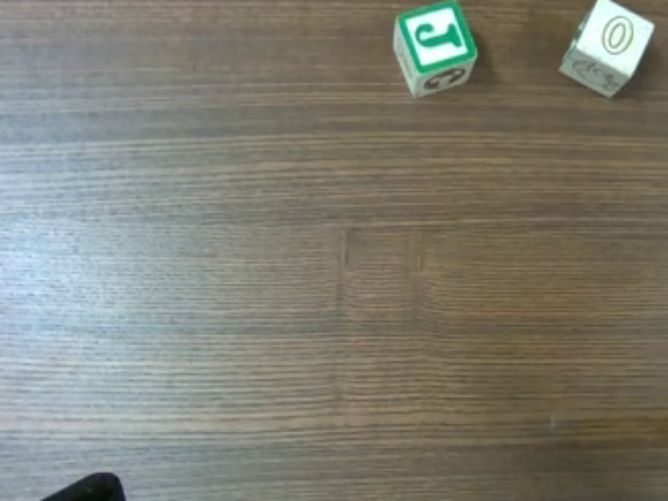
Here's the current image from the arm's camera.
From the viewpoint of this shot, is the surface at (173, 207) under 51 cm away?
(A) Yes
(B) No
(A) Yes

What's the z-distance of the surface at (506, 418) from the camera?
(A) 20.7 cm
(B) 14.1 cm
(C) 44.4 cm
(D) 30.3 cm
(D) 30.3 cm

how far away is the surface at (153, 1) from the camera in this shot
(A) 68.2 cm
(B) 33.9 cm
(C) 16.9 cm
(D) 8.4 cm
(B) 33.9 cm

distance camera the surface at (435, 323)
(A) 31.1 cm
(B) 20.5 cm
(A) 31.1 cm

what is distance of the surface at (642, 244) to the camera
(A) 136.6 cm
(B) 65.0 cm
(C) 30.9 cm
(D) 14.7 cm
(C) 30.9 cm

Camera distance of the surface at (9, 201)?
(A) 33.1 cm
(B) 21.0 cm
(A) 33.1 cm

